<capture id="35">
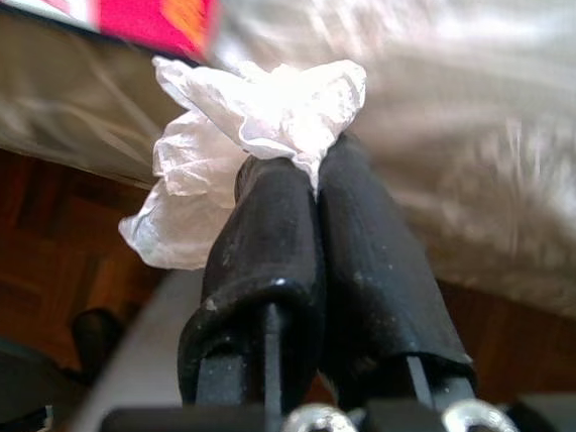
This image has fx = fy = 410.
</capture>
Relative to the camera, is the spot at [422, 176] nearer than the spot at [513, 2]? nope
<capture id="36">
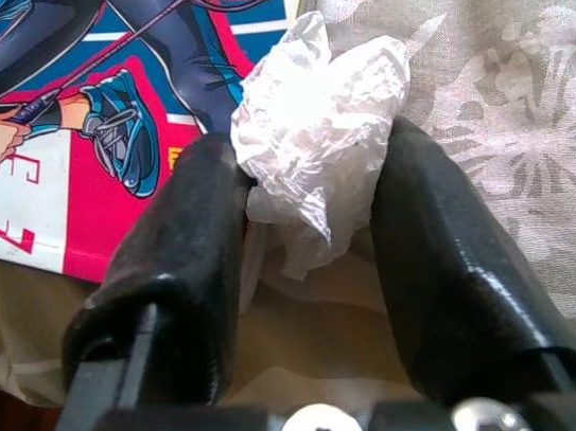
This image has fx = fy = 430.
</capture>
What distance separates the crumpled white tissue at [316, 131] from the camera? In camera coordinates, the crumpled white tissue at [316, 131] has a depth of 7.6 centimetres.
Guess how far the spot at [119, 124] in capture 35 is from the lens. The spot at [119, 124] in capture 35 lies at roughly 21.1 centimetres from the camera.
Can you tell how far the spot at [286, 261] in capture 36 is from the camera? From the lens, the spot at [286, 261] in capture 36 is about 9.7 centimetres away.
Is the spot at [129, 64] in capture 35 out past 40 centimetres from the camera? nope
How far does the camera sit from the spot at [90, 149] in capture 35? The spot at [90, 149] in capture 35 lies at roughly 24.0 centimetres from the camera.
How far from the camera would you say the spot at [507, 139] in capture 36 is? The distance from the camera to the spot at [507, 139] in capture 36 is 8.9 centimetres.
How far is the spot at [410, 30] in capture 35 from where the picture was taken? The estimated depth of the spot at [410, 30] in capture 35 from the camera is 17.1 centimetres.
